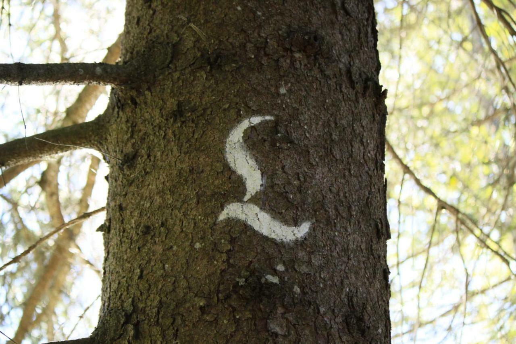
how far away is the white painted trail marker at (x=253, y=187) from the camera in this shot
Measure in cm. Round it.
79cm
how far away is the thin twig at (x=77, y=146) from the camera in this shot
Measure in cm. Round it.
91cm
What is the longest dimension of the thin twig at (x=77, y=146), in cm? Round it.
10cm
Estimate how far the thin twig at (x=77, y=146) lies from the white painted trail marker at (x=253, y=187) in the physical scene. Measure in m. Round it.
0.24m
